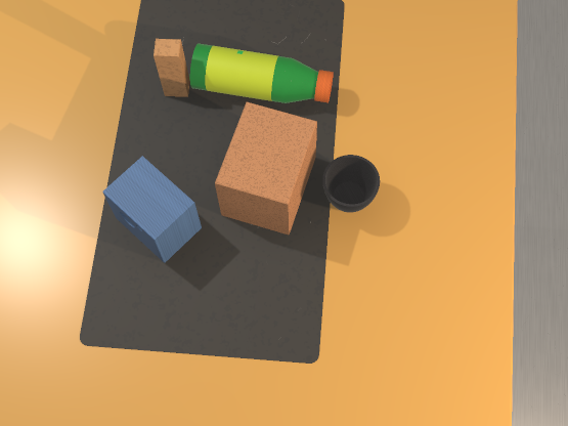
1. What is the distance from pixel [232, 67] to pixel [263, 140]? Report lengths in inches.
4 inches
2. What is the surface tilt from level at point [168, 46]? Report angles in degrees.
0 deg
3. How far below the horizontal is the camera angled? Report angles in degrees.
67 deg
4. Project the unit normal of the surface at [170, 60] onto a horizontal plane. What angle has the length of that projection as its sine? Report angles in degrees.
89 deg
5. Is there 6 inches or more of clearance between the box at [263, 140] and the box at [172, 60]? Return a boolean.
false
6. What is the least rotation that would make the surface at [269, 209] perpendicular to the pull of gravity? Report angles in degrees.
90 deg
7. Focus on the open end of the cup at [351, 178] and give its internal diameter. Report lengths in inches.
2 inches
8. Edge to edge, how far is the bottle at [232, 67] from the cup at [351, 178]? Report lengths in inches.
3 inches
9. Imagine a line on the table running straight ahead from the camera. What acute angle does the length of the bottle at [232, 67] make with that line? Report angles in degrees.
77 deg
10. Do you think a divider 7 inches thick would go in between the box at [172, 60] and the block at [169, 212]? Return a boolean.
false
